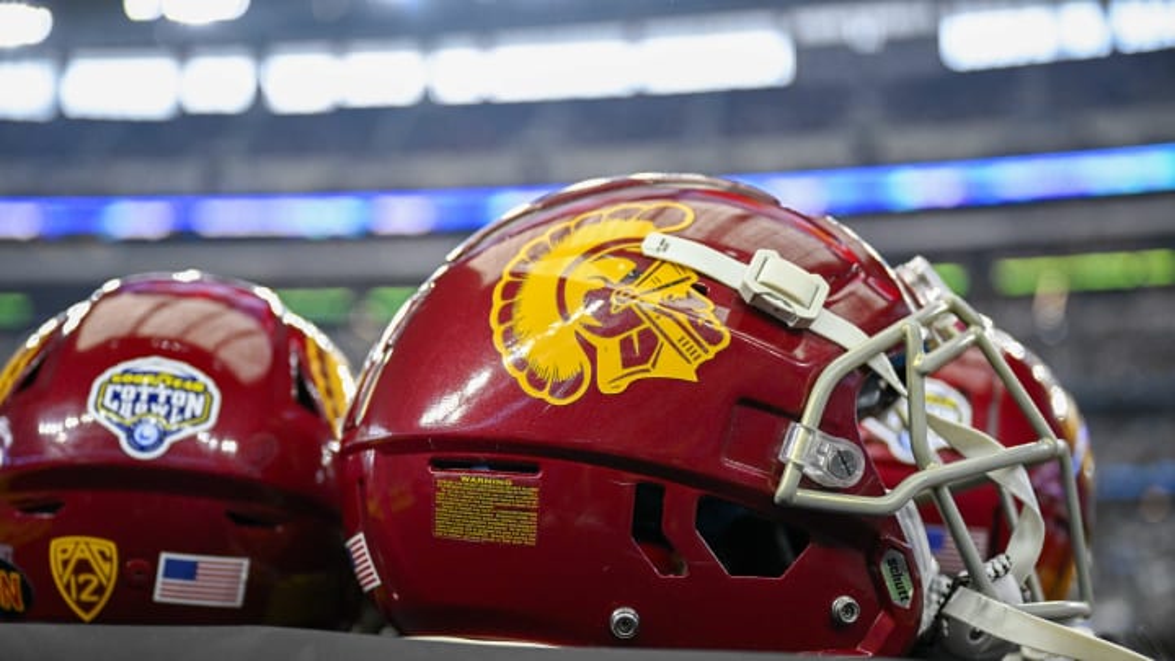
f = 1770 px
The longest measurement of the red helmet @ (660, 436) is around 333 mm.
The usc trojan logo decal @ (603, 307) measures 95 mm across.
In this image, the depth of the usc trojan logo decal @ (603, 307) is roughly 829 mm.
Width-wise, the red helmet @ (660, 436) comes in at 218 mm.
The true length of the chin strap buckle, not its pixel size, is 40 mm.
The width of the chin strap buckle is 26 mm.
